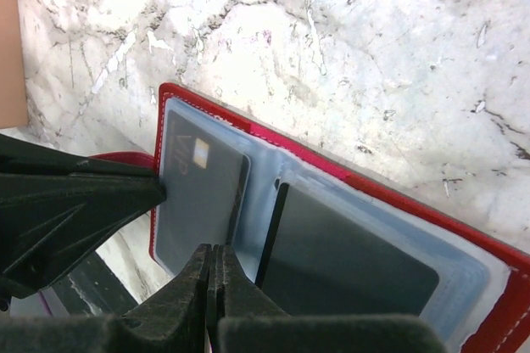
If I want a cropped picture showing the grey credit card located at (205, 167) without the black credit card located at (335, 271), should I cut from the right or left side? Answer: Right
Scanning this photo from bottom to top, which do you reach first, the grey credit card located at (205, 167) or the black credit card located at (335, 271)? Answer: The black credit card
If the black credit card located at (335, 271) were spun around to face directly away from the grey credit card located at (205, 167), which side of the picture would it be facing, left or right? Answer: Right
